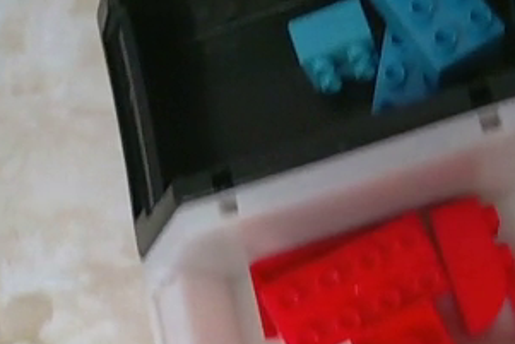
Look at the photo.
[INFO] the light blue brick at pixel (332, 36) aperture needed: 1.2 in.
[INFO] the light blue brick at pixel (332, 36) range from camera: 11.0 in.
